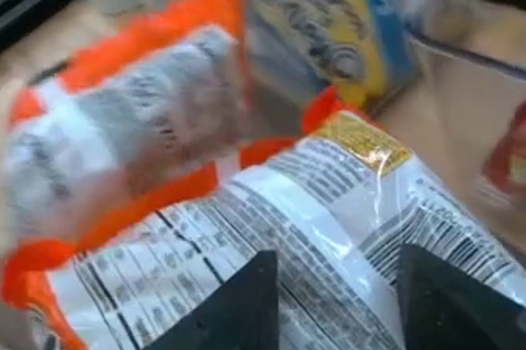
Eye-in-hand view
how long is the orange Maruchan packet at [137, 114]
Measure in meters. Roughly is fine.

0.09 m or so.

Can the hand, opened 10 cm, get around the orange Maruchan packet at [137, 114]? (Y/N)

Y

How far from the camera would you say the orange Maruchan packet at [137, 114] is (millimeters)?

I'd say 155 mm.

